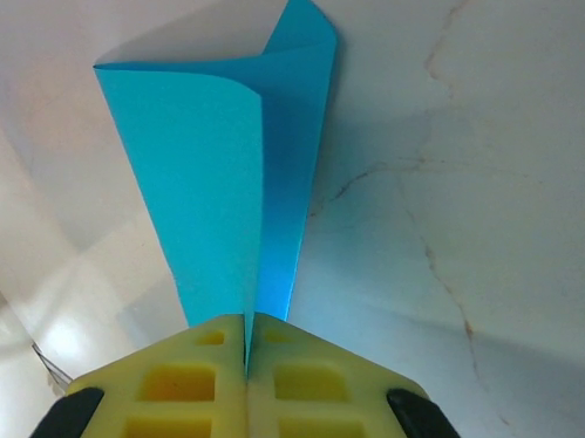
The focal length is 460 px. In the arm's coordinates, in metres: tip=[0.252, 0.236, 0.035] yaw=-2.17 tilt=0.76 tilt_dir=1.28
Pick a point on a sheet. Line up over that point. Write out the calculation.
Sheet: at (219, 186)
Spot straight below the gripper: (316, 267)
Error right in the image ≈ -0.026 m
Error up in the image ≈ 0.014 m
Image right, in the arm's axes = (cos(yaw), sin(yaw)) = (cos(-2.17), sin(-2.17)) = (-0.564, -0.826)
Image up, in the arm's axes = (-sin(yaw), cos(yaw)) = (0.826, -0.564)
Move = error right * image right + error up * image up = -0.026 * (-0.564, -0.826) + 0.014 * (0.826, -0.564) = (0.026, 0.014) m
New position = tip + move = (0.252, 0.236) + (0.026, 0.014) = (0.278, 0.250) m
Distance to move = sqrt(0.026^2 + 0.014^2) = 0.030 m
Lined up before moving (within 0.02 m)? 0.030 >= 0.02, so no
